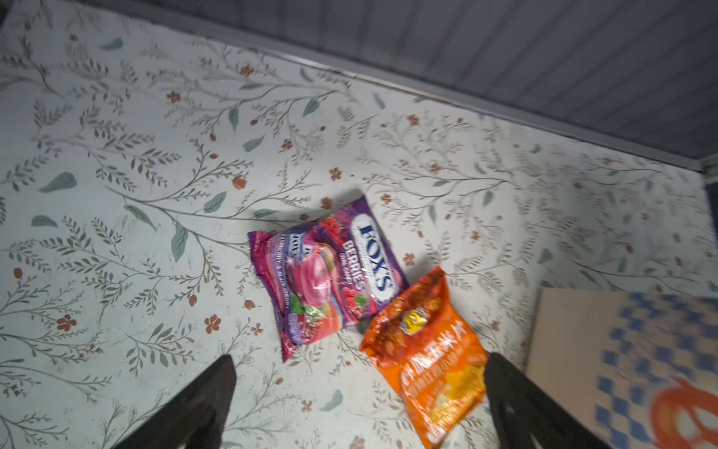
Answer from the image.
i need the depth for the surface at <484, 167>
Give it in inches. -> That's 15.2 inches.
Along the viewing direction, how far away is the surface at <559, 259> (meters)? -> Its depth is about 0.381 meters.
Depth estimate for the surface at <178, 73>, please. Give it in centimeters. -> That's 31.4 centimeters.
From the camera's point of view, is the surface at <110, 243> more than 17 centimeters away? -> Yes.
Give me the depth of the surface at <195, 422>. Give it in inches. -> Estimated at 2.9 inches.
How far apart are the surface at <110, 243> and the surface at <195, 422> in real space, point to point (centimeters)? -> Roughly 28.6 centimeters.
